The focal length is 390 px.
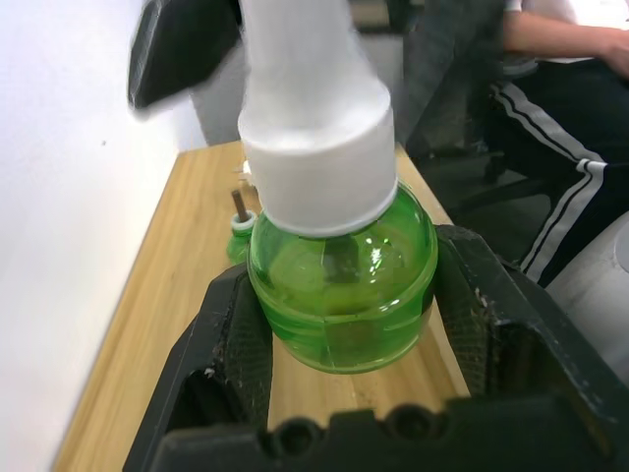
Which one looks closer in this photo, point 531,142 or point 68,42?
point 68,42

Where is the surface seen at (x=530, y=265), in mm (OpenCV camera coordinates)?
(467, 67, 835)

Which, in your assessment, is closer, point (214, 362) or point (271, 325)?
point (214, 362)

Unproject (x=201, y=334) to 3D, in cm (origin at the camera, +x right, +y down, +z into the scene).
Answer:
(-2.1, 1.8, 6.9)

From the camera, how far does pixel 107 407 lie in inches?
10.37

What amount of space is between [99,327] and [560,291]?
38.3cm

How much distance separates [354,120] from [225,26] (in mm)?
67

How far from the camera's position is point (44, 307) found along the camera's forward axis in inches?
10.08

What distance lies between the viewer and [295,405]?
0.779ft

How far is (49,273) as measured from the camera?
0.867 ft

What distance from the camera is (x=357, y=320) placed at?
3.07 inches

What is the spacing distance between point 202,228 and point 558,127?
2.415ft

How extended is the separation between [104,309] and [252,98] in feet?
1.041

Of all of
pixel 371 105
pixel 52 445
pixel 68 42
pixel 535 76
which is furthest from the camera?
pixel 535 76

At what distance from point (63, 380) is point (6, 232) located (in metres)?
0.107

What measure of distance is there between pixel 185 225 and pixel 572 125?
0.754 m

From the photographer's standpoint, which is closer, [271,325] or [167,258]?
[271,325]

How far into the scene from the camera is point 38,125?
27.4cm

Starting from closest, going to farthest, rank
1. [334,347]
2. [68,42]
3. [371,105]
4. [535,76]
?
[371,105] < [334,347] < [68,42] < [535,76]

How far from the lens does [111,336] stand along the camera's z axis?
0.311 metres

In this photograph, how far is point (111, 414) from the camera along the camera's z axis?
0.259 meters

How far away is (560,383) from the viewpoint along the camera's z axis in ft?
0.210

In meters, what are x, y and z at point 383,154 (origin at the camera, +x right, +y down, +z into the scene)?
(0.011, -0.013, 0.065)
